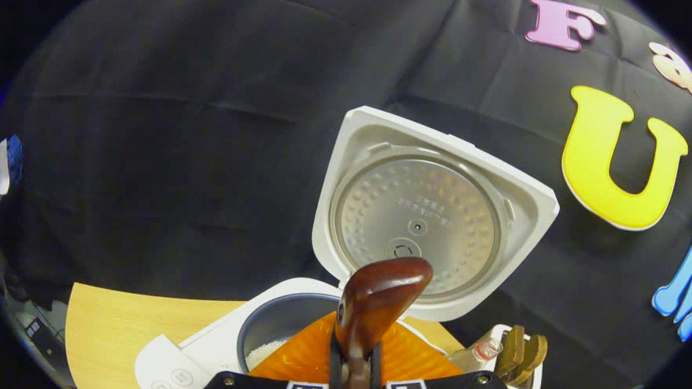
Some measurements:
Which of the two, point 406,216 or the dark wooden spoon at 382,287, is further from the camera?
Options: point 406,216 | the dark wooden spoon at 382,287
point 406,216

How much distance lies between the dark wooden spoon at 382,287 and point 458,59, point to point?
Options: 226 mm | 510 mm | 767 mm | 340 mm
767 mm

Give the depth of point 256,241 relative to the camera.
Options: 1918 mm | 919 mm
919 mm

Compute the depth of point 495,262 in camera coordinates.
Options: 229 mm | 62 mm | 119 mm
229 mm

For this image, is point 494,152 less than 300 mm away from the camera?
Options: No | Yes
No

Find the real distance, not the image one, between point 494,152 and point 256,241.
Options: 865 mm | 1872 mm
865 mm

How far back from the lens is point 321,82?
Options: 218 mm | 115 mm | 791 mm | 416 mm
791 mm

